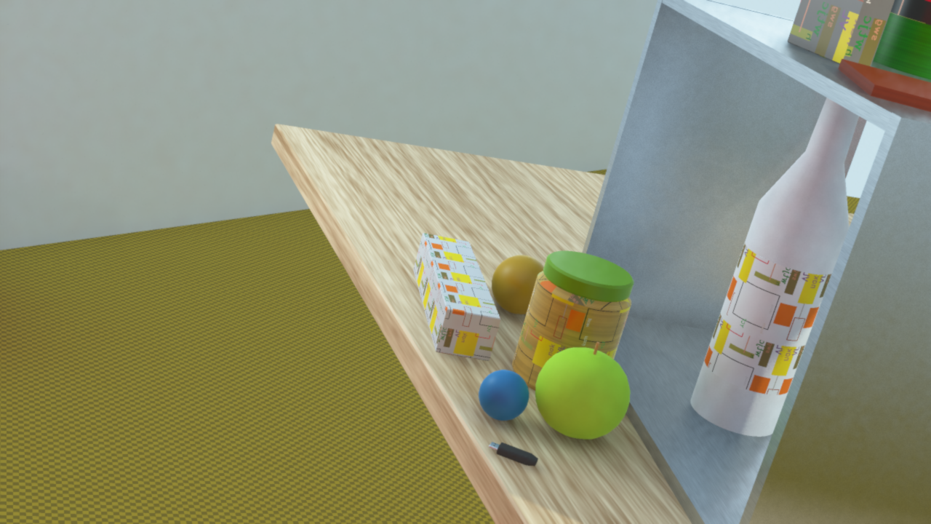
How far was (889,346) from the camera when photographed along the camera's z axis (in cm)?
80.1

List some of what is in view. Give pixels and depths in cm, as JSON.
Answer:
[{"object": "box", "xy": [455, 298], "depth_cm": 110.4}, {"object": "plug", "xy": [514, 453], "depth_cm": 93.4}]

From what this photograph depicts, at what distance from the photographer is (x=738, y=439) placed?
1.05 metres

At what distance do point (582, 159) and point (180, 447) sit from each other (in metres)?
3.40

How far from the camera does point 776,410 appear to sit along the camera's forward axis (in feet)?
3.48

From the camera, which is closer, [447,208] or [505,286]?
[505,286]

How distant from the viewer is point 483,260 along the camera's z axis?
1.35 m

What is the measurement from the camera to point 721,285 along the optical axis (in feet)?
4.16

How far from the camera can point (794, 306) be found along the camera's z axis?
102.1 centimetres

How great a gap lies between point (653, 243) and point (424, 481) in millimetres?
1652

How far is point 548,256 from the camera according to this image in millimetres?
1060

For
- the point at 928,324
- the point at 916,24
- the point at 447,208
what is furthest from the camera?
the point at 447,208

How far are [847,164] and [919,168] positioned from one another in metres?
0.50

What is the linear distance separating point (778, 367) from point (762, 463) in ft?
0.73

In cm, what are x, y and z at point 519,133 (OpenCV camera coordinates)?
(22.5, -53.3, 523.3)

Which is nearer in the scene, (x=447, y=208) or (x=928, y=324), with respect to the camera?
(x=928, y=324)

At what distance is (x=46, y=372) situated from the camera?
9.249ft

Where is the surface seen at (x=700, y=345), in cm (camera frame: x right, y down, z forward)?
(23.0, 8.2, 123.6)
